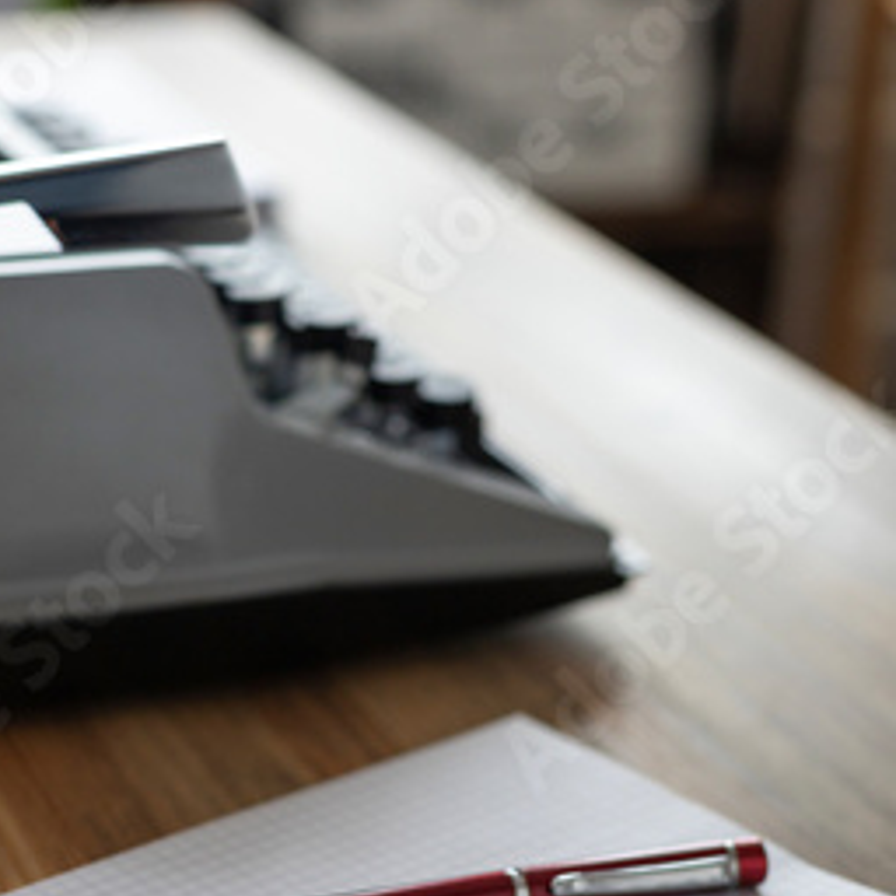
* **the pen clip longest dimension (centimeters):** 3.6
* **distance camera to the pen clip (centimeters):** 64.2
